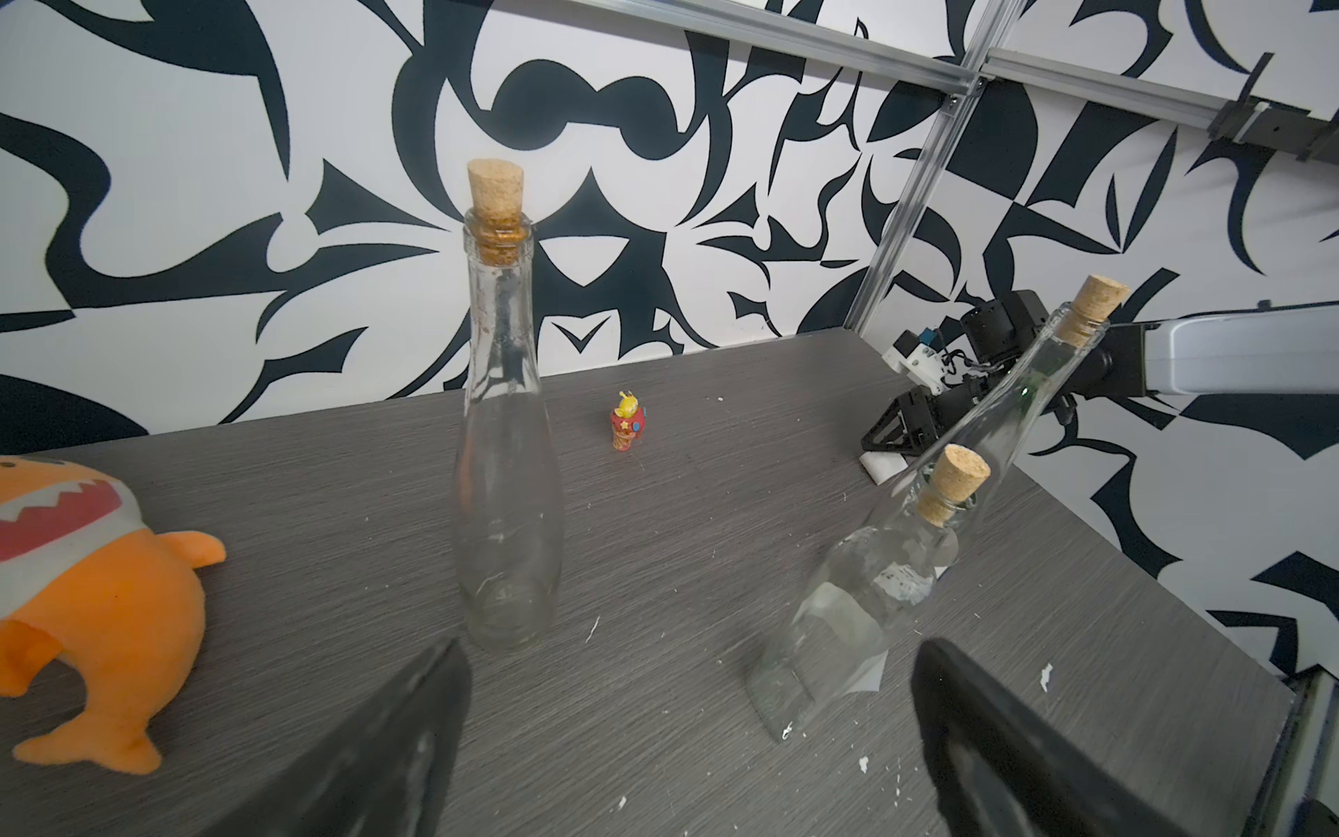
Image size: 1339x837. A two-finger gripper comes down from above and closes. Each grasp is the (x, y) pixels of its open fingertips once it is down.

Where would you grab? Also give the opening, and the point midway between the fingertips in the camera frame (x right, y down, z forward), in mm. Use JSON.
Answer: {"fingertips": [[603, 423], [648, 425]], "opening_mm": 53, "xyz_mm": [-65, 25, 545]}

